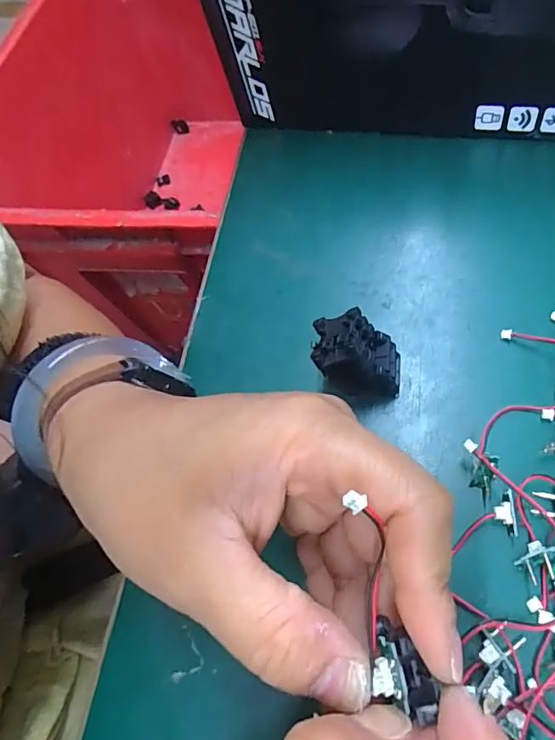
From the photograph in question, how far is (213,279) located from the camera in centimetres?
26.2

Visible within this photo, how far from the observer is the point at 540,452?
181 mm

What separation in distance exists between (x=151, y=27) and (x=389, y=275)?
786 mm

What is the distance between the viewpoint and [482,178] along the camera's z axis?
0.841ft

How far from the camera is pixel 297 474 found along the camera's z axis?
124 millimetres

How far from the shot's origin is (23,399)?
0.212 meters

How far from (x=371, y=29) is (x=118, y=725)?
31.4 centimetres

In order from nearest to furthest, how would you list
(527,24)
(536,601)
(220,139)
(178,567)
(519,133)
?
(178,567)
(536,601)
(527,24)
(519,133)
(220,139)

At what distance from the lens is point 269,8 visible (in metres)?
0.235

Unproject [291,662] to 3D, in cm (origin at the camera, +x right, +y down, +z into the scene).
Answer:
(0.5, 6.8, 11.4)

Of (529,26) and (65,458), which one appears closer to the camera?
(65,458)

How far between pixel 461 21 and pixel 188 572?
264mm

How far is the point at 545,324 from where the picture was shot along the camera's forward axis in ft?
0.662

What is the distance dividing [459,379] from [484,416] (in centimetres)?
2.1

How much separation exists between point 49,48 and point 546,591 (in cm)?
84.7

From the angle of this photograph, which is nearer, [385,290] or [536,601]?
[536,601]

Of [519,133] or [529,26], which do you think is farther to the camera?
[519,133]

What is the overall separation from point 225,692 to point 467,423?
13.4 cm

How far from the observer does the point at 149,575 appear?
0.133 m

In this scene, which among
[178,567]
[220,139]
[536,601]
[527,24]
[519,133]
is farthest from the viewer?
[220,139]

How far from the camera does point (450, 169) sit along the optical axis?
262 millimetres

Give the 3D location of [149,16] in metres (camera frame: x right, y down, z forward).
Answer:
(-0.187, -0.554, 0.776)

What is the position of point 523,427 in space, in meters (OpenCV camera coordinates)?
(0.105, 0.025, 0.185)
